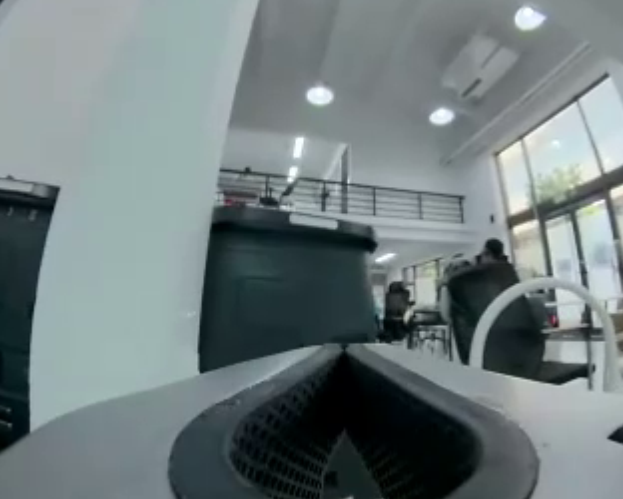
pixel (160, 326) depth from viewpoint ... 393 mm.
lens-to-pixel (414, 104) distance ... 5776 mm.
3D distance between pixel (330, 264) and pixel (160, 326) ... 502 mm.
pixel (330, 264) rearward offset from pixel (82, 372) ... 464 mm.
